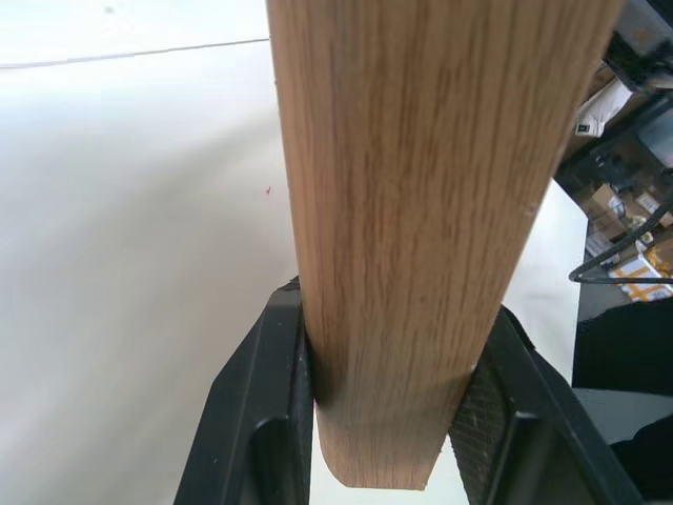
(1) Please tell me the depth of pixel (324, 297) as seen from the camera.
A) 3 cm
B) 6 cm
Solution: B)
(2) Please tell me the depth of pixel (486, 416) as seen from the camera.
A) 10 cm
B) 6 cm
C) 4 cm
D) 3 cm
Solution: B)
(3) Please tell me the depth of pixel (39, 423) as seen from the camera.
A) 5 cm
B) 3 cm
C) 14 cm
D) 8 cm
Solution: C)
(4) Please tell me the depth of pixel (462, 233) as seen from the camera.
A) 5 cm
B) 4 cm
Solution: A)
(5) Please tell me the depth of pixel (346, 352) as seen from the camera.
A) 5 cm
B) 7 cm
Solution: B)
